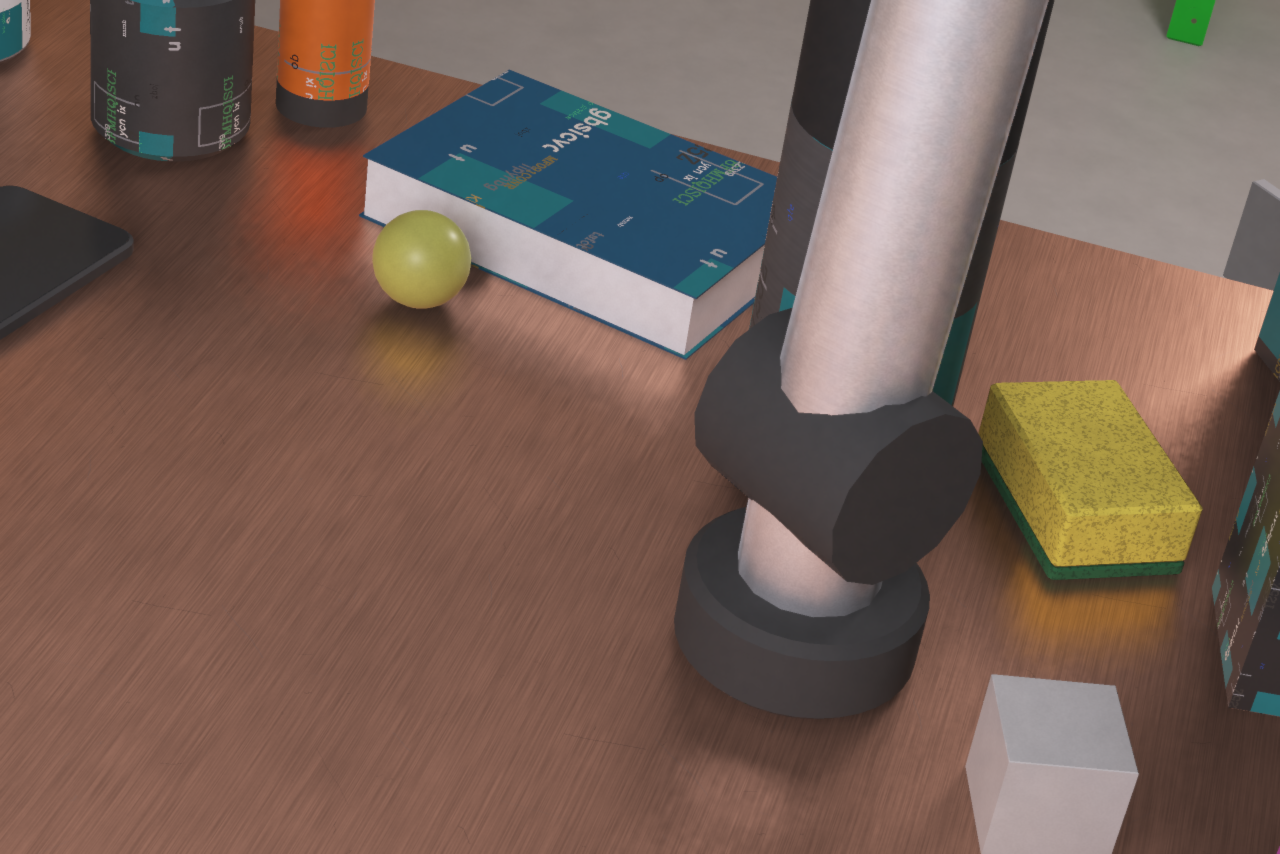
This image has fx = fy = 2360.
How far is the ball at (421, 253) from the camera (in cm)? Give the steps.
Physical span ≈ 4.2 cm
Opposite edges: (421, 210), (421, 308)
Apparent span = 308 − 210 = 98 px
Distance from the camera = focal length × physical span ÷ apparent span = 2360 × 4.2 ÷ 98 = 101.1 cm
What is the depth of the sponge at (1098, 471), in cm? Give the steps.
Physical span ≈ 6.6 cm
Opposite edges: (1015, 519), (1155, 439)
Apparent span = √((1155 − 1015)² + (519 − 439)²) = 161 px
Distance from the camera = focal length × physical span ÷ apparent span = 2360 × 6.6 ÷ 161 = 96.7 cm
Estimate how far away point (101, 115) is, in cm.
110.7
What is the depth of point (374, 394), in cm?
97.9
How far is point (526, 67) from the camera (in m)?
2.600
